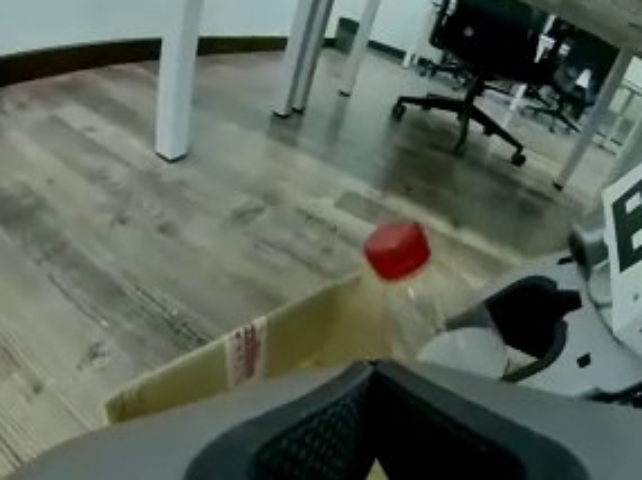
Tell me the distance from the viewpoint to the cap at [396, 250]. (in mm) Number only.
156
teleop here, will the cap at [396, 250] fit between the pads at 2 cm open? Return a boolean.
False
